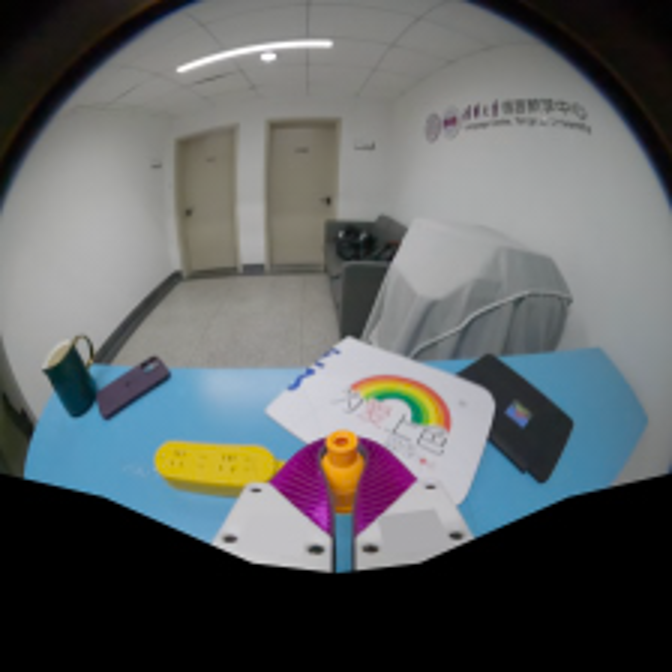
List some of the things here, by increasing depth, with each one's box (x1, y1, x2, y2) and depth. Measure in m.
- yellow power strip: [153, 441, 285, 498]; 0.232 m
- black tablet case: [459, 354, 573, 483]; 0.304 m
- white rainbow drawing board: [267, 339, 495, 504]; 0.324 m
- dark purple smartphone: [96, 357, 171, 420]; 0.376 m
- gray fabric cover: [363, 219, 573, 360]; 0.649 m
- gray sofa: [324, 216, 408, 339]; 1.614 m
- black bag: [336, 225, 375, 261]; 2.496 m
- beige door: [180, 129, 237, 273]; 2.641 m
- beige door: [267, 123, 336, 267]; 2.895 m

